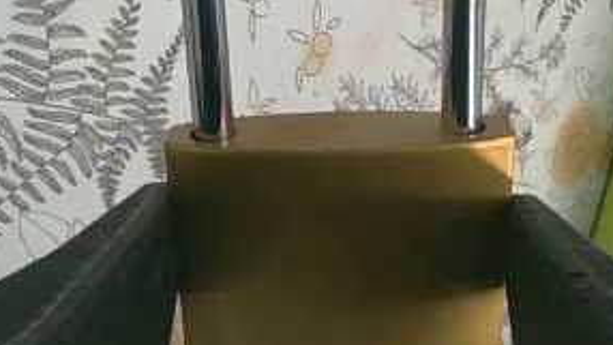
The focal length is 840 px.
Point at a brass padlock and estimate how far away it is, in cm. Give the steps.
Pixel: (339, 234)
Edge pixels: (185, 18), (483, 18)
Size in the image = 483 − 185 = 298 px
True size ≈ 4.7 cm
Distance from the camera = focal length × true size ÷ size in the image = 840 × 4.7 ÷ 298 = 13.2 cm
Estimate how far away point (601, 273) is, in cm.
10.4
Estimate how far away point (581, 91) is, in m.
0.434
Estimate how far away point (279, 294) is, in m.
0.141
